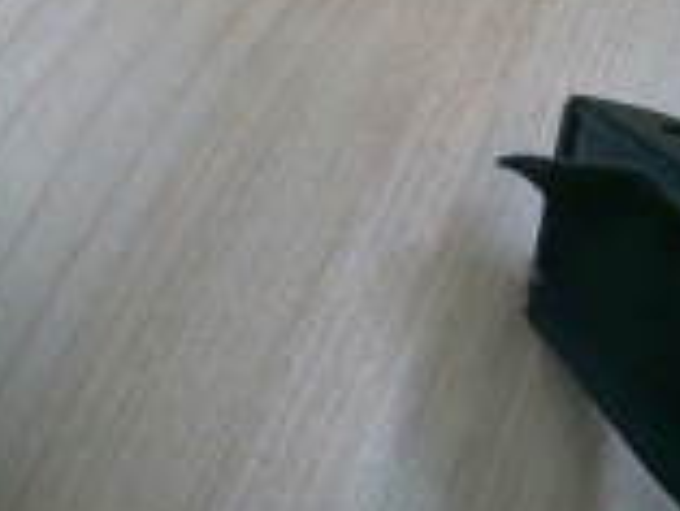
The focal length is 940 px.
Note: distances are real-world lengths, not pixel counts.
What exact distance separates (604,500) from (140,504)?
0.049m

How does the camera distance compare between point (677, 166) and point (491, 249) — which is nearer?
point (677, 166)

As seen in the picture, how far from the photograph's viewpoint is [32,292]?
0.336ft

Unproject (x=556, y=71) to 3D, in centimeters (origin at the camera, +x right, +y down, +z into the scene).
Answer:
(2.6, -2.3, 12.6)

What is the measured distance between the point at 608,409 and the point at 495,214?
2.8cm

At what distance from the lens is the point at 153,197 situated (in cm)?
10.9

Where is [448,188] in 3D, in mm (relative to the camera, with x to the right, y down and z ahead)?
(12, -8, 117)

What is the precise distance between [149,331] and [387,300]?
0.027 m

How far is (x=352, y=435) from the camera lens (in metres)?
0.106

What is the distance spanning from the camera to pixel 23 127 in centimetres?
10.8

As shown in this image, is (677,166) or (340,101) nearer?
(677,166)

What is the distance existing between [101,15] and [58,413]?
1.98 inches

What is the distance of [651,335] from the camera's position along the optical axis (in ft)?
0.293

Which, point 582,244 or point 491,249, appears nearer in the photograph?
point 582,244

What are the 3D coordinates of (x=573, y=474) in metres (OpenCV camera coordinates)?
(0.024, 0.023, 0.110)

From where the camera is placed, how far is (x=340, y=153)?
116mm

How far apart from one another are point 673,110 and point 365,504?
0.206ft

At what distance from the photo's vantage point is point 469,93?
12.2 cm

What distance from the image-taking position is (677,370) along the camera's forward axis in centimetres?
8.7

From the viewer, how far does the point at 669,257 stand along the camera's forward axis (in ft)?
0.283
